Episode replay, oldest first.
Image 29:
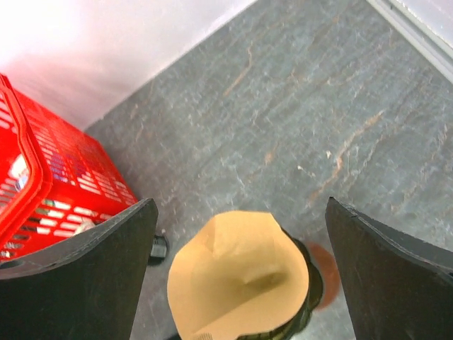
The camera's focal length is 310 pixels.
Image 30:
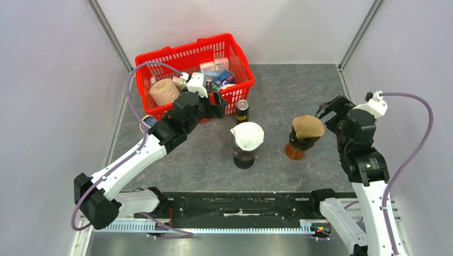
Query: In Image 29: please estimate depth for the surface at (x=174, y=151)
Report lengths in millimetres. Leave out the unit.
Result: 602
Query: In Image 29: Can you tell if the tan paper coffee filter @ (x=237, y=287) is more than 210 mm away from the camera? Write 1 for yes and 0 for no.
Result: 1
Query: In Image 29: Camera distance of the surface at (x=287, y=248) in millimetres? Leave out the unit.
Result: 224
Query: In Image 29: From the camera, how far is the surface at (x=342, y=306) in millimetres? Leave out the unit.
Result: 379
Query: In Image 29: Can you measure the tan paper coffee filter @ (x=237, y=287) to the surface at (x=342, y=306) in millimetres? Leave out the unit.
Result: 182
